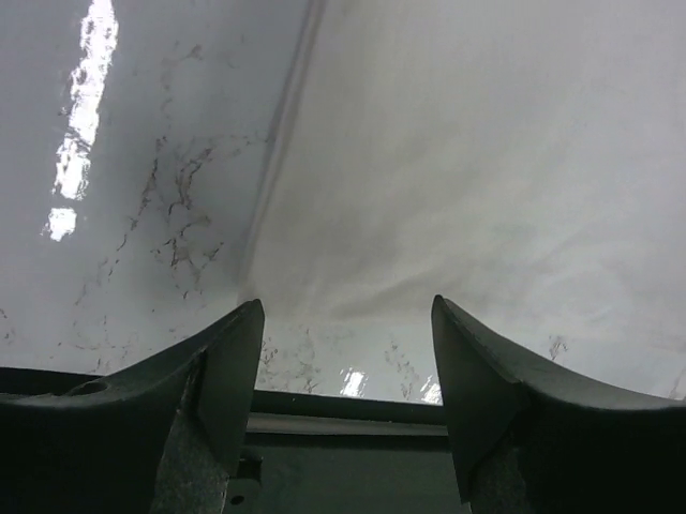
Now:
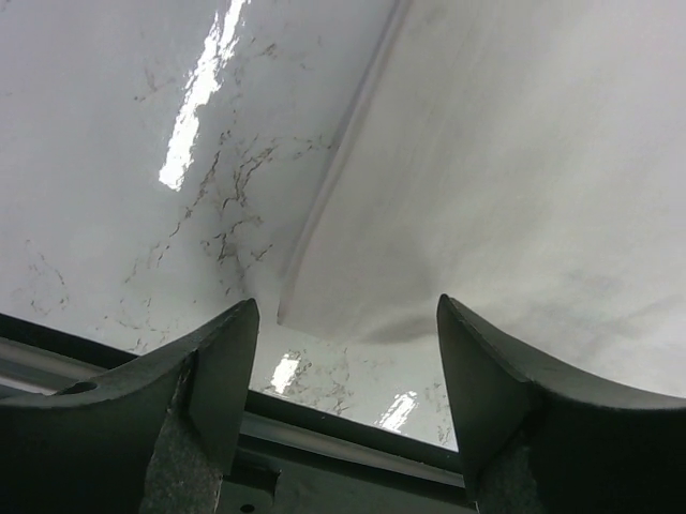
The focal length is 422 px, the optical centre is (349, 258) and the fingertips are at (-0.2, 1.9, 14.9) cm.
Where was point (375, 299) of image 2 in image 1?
[329, 278]
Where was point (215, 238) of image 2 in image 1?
[165, 244]
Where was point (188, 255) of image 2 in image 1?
[139, 266]
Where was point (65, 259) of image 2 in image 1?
[5, 292]
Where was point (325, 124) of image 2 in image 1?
[259, 119]
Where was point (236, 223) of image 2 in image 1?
[184, 226]
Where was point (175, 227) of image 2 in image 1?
[122, 240]
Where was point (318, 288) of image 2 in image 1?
[274, 277]
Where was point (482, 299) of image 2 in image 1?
[426, 264]
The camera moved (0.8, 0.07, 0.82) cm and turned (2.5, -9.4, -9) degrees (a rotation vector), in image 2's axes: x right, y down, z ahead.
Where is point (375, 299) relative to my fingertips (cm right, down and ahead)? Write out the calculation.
Match in image 1: (329, 278)
Lens distortion: small
With the camera's turn undone = (329, 278) rotated by (-2.5, 9.4, 9) degrees = (394, 299)
Parallax in x = 394 - 375 = 19 px
Pixels from centre = 394 - 349 = 45 px
Depth = (focal length * move right - pixels from centre * move ahead) / parallax = (422 * 0.8 - 45 * 0.82) / 19 = (337.6 - 36.9) / 19 = 300.7 / 19 = 15.8 cm
Right of the camera = (x - centre x) * depth / focal length = (375 - 349) * 15.8 / 422 = 1.0 cm
Down from the camera = (y - centre y) * depth / focal length = (299 - 258) * 15.8 / 422 = 1.5 cm
From the fingertips = (right, down, depth) - fingertips = (1.0, 1.5, 15.8) - (-0.2, 1.9, 14.9) = (1.2, -0.4, 0.9) cm
Would closing now pinch that exact spot? maybe
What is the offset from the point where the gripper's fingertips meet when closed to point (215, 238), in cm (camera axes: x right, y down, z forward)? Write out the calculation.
Match in image 1: (165, 244)
Lens distortion: small
With the camera's turn undone = (165, 244) rotated by (-2.5, 9.4, 9) degrees = (245, 241)
Parallax in x = 245 - 215 = 30 px
Pixels from centre = 245 - 349 = -104 px
Depth = (focal length * move right - pixels from centre * move ahead) / parallax = (422 * 0.8 - (-104) * 0.82) / 30 = (337.6 - (-85.28)) / 30 = 422.88 / 30 = 14.1 cm
Right of the camera = (x - centre x) * depth / focal length = (215 - 349) * 14.1 / 422 = -4.5 cm
Down from the camera = (y - centre y) * depth / focal length = (238 - 258) * 14.1 / 422 = -0.7 cm
From the fingertips = (right, down, depth) - fingertips = (-4.5, -0.7, 14.1) - (-0.2, 1.9, 14.9) = (-4.3, -2.6, -0.8) cm
Would closing now pinch that exact spot? no
